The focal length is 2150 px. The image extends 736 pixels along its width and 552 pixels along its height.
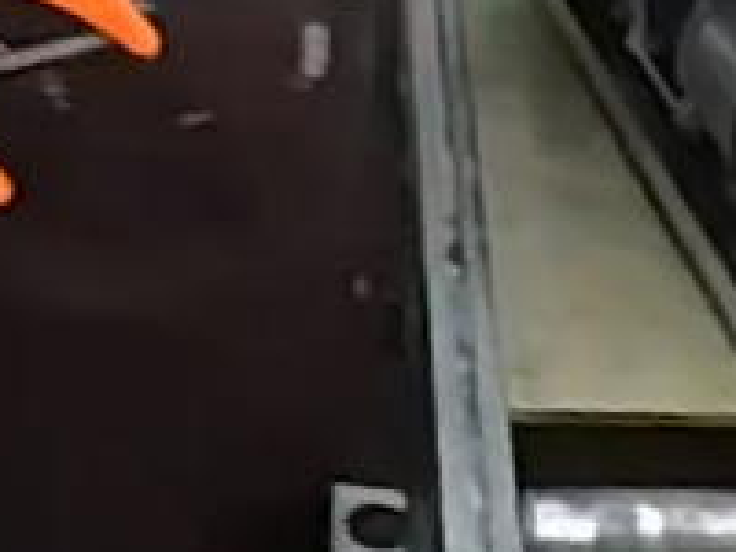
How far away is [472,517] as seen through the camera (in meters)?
1.159

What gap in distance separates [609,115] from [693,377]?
264 mm

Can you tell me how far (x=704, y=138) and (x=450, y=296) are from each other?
18.9cm

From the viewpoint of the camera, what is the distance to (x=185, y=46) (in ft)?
3.687

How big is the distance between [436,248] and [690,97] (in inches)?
7.42

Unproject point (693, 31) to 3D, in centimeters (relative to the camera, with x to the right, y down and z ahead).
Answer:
(21.0, -15.8, 137.0)

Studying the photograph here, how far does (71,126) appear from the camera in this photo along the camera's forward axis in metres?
1.084

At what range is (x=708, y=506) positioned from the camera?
46.47 inches

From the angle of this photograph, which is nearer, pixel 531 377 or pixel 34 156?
pixel 34 156

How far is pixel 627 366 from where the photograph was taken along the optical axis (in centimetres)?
123.6

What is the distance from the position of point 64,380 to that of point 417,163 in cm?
44.8

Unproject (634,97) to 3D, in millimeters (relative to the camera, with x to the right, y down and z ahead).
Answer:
(178, -119, 1421)

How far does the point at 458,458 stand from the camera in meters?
1.191

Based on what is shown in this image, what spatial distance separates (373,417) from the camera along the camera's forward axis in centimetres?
124.5

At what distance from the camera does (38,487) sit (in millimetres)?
1062

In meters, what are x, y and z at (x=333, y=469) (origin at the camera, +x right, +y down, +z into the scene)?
(-0.019, 0.109, 1.225)

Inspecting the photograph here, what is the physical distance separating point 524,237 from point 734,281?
0.493 ft

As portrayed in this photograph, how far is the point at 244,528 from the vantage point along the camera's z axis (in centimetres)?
117.2

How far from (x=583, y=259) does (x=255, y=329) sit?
0.243 meters
